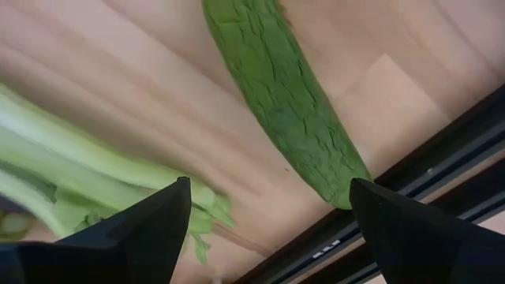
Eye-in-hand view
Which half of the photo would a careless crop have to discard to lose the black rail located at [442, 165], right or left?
right

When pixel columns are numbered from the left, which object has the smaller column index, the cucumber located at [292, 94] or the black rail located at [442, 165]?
the cucumber

